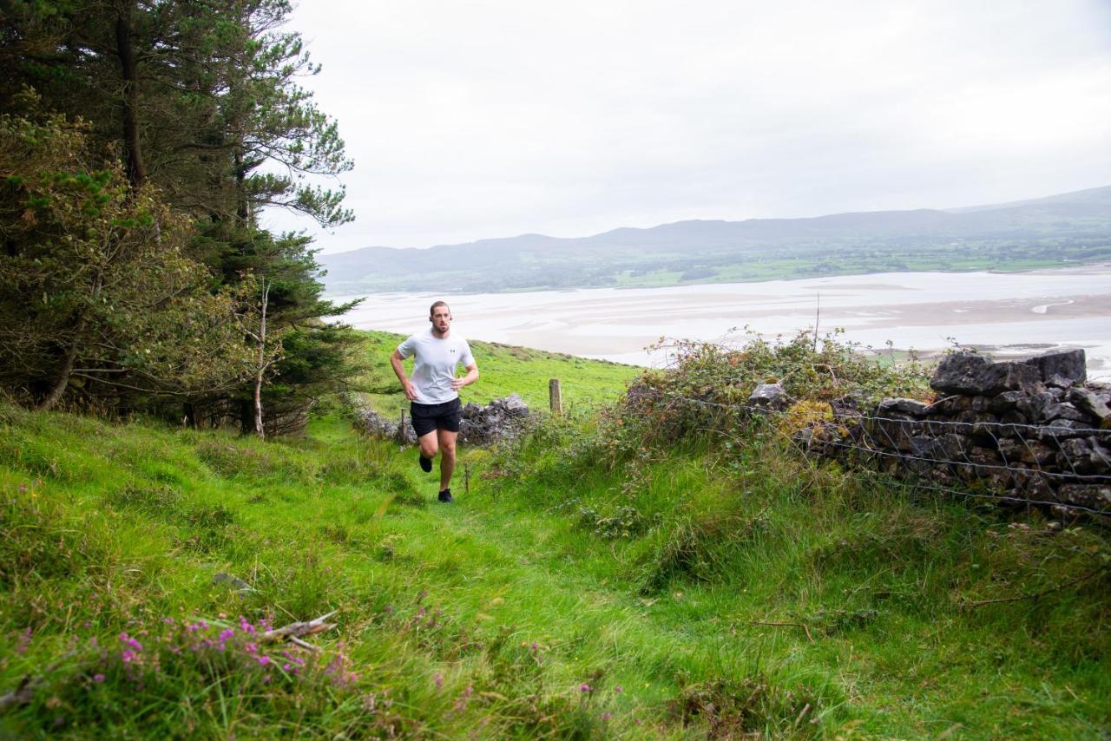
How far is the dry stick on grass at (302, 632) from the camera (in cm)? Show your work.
Edges: (258, 636), (337, 613)
Physical size: about 34.5 cm
Apparent size = sqrt((337 - 258)^2 + (636 - 613)^2) = 82 px
Focal length: about 630 px
Depth = focal length * physical size / apparent size = 630 * 34.5 / 82 = 265.1 cm
